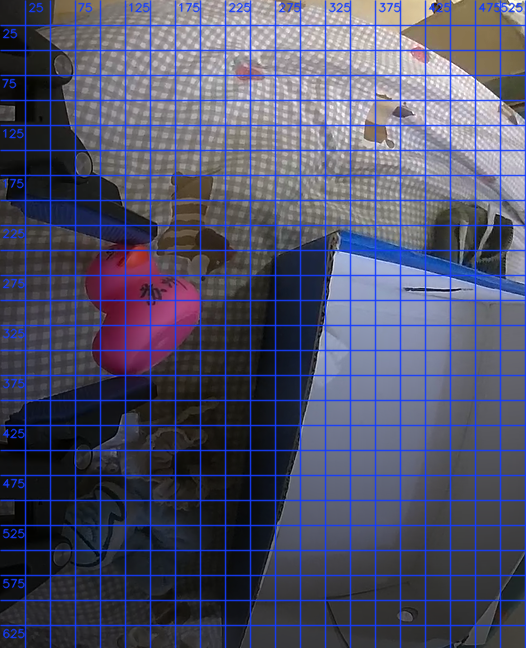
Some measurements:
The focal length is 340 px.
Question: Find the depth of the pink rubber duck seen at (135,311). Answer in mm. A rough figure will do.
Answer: ~103 mm

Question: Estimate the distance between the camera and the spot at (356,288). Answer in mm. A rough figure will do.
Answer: ~256 mm

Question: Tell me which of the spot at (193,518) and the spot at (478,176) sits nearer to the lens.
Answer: The spot at (193,518)

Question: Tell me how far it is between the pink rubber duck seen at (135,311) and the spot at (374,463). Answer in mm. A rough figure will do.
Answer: ~251 mm

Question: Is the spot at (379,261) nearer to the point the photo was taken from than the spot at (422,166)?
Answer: Yes

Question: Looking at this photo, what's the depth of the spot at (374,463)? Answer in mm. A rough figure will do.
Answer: ~272 mm

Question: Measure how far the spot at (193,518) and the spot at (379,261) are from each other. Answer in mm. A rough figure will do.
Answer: ~178 mm

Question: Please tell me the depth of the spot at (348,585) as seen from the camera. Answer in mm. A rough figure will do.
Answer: ~283 mm

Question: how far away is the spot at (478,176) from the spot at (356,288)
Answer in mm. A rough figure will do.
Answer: ~233 mm

